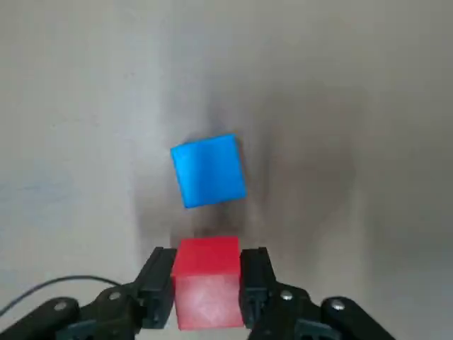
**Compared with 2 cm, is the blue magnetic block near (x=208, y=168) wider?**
yes

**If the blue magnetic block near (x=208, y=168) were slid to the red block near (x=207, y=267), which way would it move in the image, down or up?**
down

